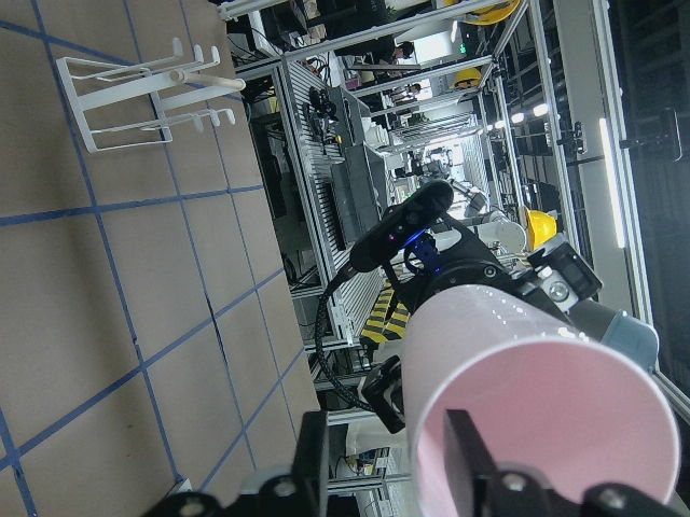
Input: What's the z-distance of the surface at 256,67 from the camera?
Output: 1.899 m
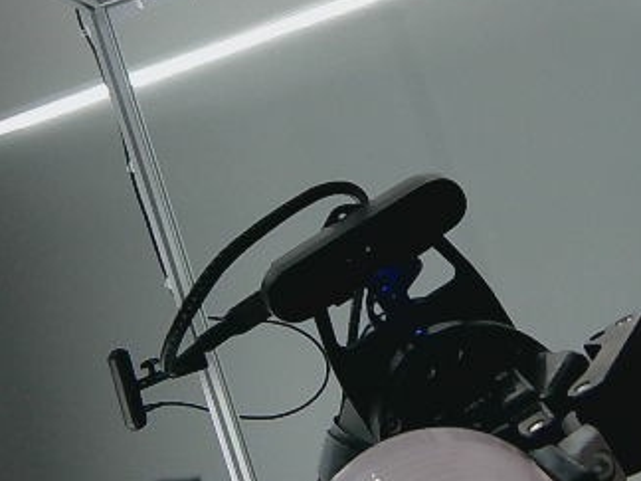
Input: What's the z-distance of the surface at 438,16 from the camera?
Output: 2.515 m
